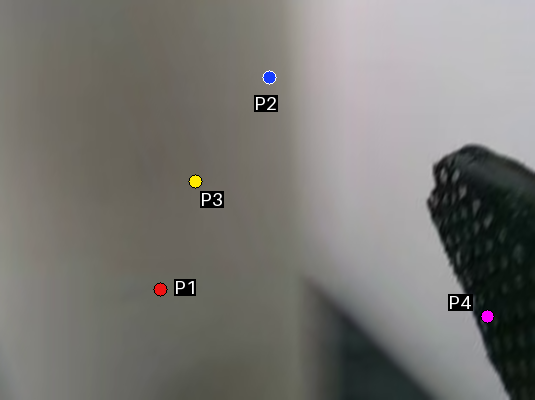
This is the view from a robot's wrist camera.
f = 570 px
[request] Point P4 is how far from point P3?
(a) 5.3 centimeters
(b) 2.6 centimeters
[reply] a
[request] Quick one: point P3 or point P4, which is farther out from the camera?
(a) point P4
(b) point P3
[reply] a
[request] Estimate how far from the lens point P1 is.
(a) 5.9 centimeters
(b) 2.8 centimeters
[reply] a
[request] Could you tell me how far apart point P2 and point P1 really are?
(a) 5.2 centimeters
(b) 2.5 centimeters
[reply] b
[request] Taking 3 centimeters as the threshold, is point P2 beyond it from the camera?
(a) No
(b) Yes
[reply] b
